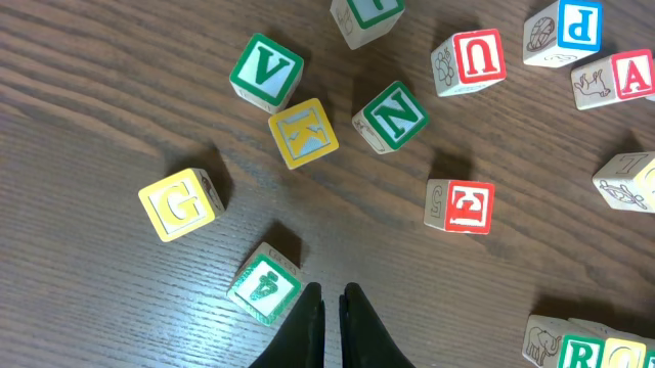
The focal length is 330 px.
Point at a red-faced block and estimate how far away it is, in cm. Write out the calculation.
Location: (457, 198)
Edge pixels: (426, 203), (492, 209)
Span in the image = √((492 - 426)² + (209 - 203)²) = 66 px
Real span ≈ 3.9 cm
Depth = focal length · real span / span in the image = 330 · 3.9 / 66 = 19.5 cm
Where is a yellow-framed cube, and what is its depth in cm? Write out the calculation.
Location: (182, 204)
Edge pixels: (169, 176), (194, 229)
Span in the image = √((194 - 169)² + (229 - 176)²) = 59 px
Real span ≈ 3.0 cm
Depth = focal length · real span / span in the image = 330 · 3.0 / 59 = 16.8 cm
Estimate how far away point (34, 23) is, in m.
0.188
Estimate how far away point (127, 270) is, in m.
0.197
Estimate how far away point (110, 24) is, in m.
0.193
